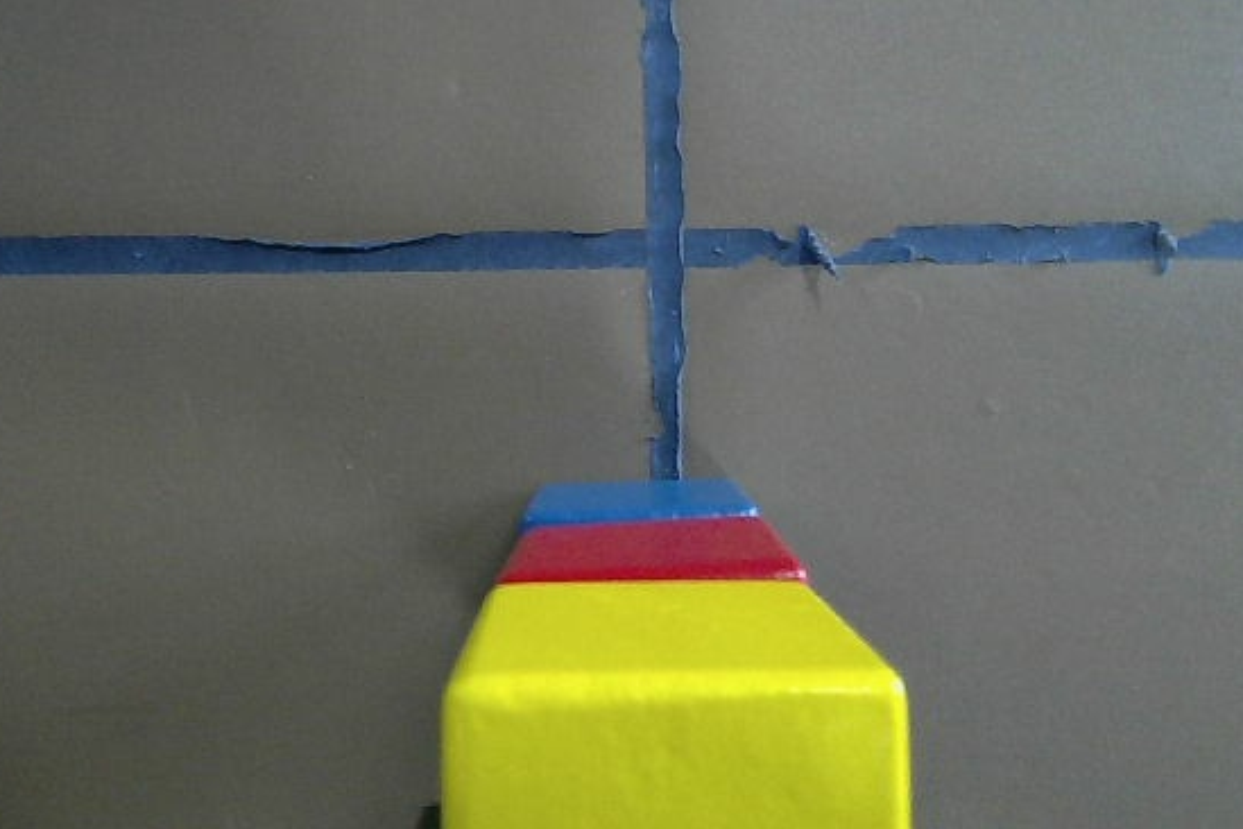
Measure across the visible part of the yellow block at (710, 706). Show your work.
Real span: about 5.3 cm
Opposite edges: (444, 706), (904, 706)
Apparent span = 904 - 444 = 460 px
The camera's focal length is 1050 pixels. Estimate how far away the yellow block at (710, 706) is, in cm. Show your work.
Depth = focal length * real span / apparent span = 1050 * 5.3 / 460 = 12.1 cm
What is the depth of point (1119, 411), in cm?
26.3
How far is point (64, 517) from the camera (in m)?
0.266
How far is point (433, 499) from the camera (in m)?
0.265
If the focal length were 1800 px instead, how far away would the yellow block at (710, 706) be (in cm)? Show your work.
Depth = focal length * real span / apparent span = 1800 * 5.3 / 460 = 20.7 cm
